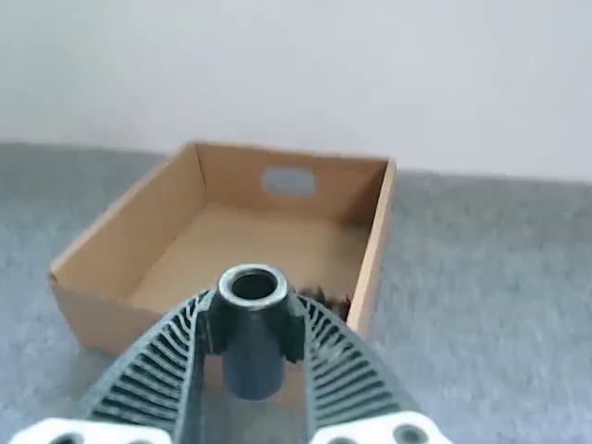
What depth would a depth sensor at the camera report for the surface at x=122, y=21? Roughly 41.4cm from the viewpoint.
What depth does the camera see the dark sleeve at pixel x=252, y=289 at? Roughly 12.5cm from the viewpoint.
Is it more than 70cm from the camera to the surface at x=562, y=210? nope
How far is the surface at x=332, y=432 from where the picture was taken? 7.6cm or so.
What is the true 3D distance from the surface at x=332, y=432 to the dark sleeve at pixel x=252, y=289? That's roughly 5.5cm.
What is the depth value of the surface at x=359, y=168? 34.2cm or so.
